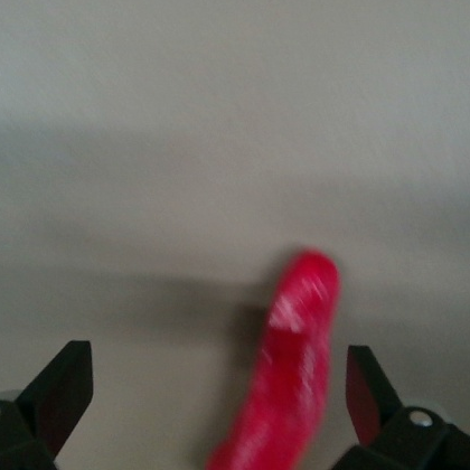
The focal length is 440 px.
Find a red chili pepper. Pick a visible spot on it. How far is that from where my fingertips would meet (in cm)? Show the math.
Where the fingertips would meet: pixel (220, 370), depth ≈ 16.4 cm
Red chili pepper: pixel (294, 381), depth ≈ 18.9 cm
Forward = object depth - fingertip depth = 18.9 - 16.4 = 2.5 cm
Right of the fingertips ≈ 3.1 cm
Down from the fingertips ≈ 1.4 cm
Total distance = √(forward² + right² + down²) = √(2.5² + 3.1² + 1.4²) = 4.2 cm
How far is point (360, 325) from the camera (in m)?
0.219
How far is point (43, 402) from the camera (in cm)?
11.6
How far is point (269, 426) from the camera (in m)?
0.186
